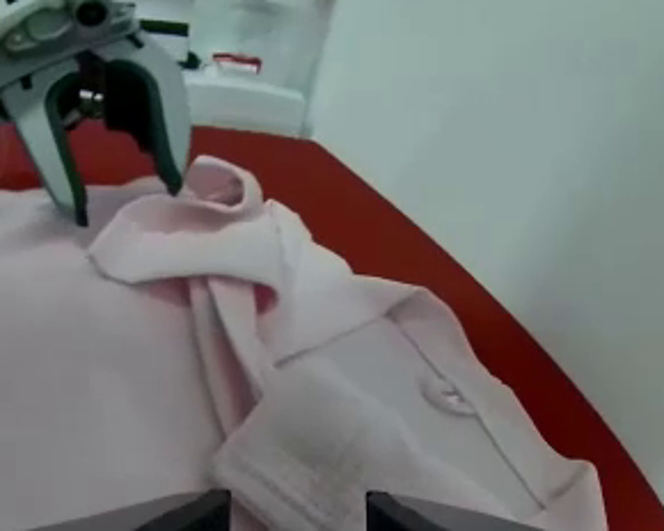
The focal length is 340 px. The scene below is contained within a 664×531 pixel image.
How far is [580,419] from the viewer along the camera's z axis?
24.5cm

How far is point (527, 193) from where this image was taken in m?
0.354

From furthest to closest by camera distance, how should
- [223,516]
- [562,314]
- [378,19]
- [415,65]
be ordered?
[378,19] > [415,65] > [562,314] > [223,516]

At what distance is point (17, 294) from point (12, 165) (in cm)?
31.2

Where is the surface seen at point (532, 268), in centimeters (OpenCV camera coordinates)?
(20.8, -0.1, 34.4)

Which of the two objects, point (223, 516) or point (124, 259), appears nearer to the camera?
point (223, 516)

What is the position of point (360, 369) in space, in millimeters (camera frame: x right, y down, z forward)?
(19, 65, 212)

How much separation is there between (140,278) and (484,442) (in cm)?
23.5

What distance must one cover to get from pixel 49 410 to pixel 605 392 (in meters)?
0.406

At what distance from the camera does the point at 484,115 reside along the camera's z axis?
40.4cm

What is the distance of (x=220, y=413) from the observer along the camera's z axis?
5.84 inches

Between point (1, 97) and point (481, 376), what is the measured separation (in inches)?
14.07

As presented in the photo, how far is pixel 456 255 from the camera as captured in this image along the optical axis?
16.96 inches

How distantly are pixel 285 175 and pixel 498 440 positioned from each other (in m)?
0.436

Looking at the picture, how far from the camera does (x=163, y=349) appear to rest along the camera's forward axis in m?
0.169

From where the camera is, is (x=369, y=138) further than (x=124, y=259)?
Yes

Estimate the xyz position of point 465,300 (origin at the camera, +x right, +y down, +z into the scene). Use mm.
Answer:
(137, 34, 347)

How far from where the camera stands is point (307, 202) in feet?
1.459

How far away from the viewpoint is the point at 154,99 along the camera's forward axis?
197mm

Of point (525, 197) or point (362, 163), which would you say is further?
point (362, 163)

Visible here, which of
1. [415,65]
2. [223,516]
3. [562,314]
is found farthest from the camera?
[415,65]

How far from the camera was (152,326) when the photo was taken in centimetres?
17.8

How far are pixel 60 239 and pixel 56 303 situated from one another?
0.071 meters
